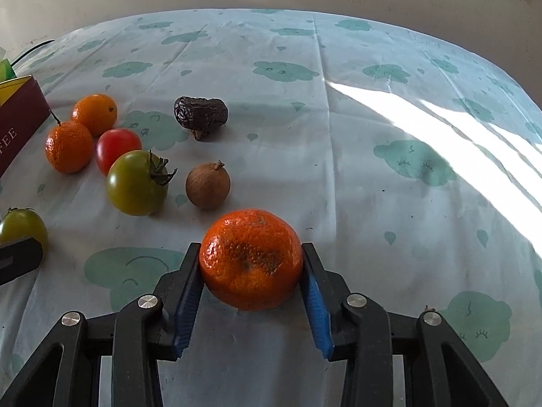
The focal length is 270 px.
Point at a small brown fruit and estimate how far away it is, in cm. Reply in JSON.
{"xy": [207, 184], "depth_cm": 13.5}
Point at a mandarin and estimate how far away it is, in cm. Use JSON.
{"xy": [250, 252], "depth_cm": 9.6}
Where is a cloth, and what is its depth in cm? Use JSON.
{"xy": [428, 182], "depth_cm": 15.4}
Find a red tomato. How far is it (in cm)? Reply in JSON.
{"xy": [114, 144], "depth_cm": 15.0}
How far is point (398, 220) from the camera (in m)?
0.138
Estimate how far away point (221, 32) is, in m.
0.332
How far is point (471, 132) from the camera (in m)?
0.191
